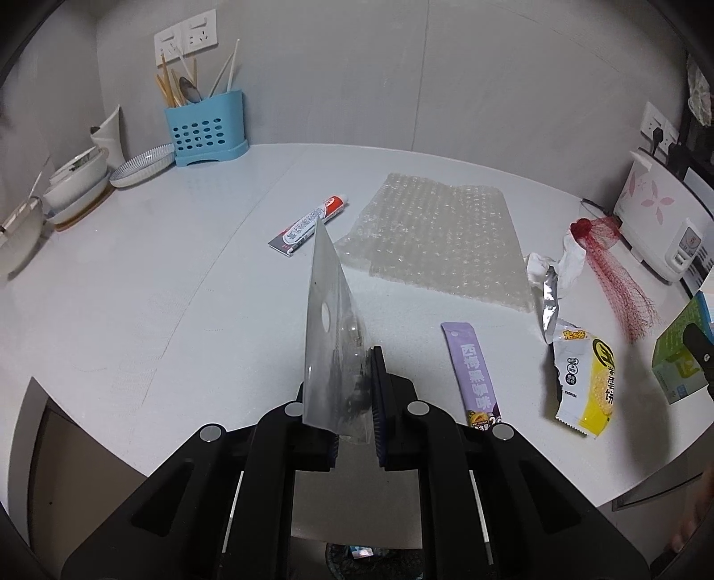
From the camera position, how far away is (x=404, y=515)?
0.376 feet

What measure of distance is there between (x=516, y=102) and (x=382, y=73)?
9.66 inches

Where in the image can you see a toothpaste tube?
[309,219]

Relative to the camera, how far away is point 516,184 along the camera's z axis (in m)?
0.410

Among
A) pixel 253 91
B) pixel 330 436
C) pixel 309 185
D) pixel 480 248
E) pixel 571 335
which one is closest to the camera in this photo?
pixel 330 436

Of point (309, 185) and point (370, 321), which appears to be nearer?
point (370, 321)

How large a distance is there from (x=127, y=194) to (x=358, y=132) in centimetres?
46.7

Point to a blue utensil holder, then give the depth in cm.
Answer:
(205,130), 38.0 cm

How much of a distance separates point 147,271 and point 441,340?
29.6 cm

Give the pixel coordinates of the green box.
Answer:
(678, 362)

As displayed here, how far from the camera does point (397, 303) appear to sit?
21.7 centimetres

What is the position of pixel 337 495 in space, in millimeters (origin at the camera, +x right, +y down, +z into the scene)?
(-9, 113, 123)

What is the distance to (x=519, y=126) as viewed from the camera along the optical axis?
370mm

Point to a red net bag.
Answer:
(614, 268)

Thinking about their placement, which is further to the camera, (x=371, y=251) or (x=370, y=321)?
(x=371, y=251)

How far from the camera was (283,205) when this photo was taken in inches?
12.32

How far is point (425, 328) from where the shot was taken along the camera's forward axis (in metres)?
0.201

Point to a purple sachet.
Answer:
(473, 377)

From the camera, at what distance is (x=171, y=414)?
144 mm

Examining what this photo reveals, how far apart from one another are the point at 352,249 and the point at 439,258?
0.274ft

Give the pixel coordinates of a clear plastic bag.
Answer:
(328,330)

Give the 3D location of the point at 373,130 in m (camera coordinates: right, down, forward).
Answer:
(0.034, -0.296, 0.437)

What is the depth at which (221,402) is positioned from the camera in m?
0.155
